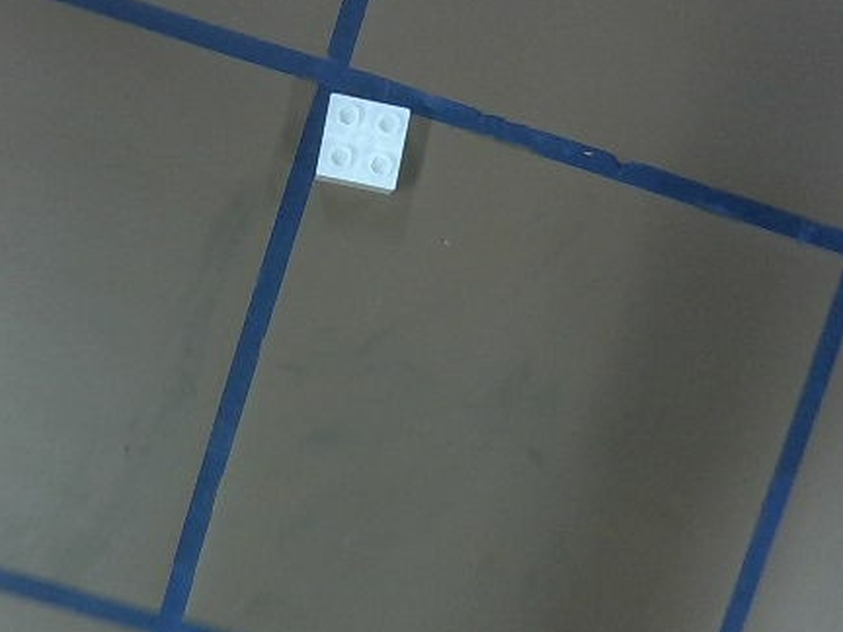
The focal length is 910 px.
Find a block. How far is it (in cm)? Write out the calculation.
Pixel: (365, 131)
Opposite edges: (354, 187), (370, 102)
Size in pixels = sqrt((370 - 354)**2 + (187 - 102)**2) = 86 px
True size ~ 3.3 cm
Depth = focal length * true size / size in pixels = 910 * 3.3 / 86 = 34.9 cm
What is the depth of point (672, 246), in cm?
38.4
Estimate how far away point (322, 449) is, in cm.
38.5
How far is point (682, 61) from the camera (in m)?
0.377
